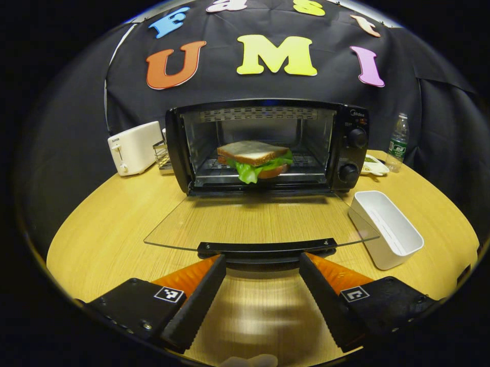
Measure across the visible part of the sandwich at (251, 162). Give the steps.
Real span ≈ 13.3 cm
Opposite edges: (218, 162), (292, 162)
Span in pixels = 292 - 218 = 74 px
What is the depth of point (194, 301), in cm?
6.4
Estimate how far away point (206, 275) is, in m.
0.097
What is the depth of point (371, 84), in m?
0.464
